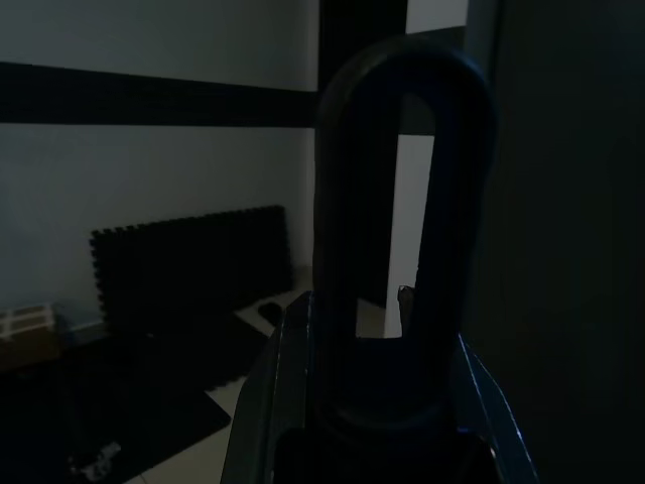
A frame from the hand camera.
The z-distance from the camera to the spot at pixel (275,406) is 0.067 m.
From where the picture was taken, the spot at pixel (499,445) is about 0.063 m away.
In this image, the depth of the spot at pixel (508,413) is roughly 0.068 m.
In this image, the depth of the spot at pixel (508,421) is roughly 0.067 m.
